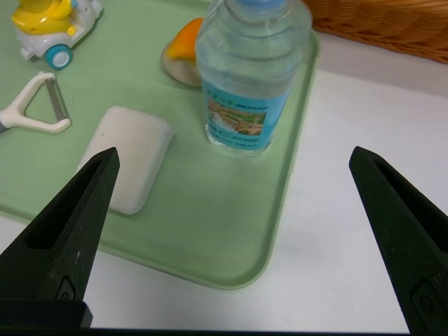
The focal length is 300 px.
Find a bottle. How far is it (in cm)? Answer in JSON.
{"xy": [255, 31], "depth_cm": 15.1}
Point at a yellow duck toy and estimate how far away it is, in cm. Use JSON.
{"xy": [42, 15], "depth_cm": 27.1}
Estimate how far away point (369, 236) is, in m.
0.253
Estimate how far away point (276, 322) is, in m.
0.235
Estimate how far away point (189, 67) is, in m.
0.272
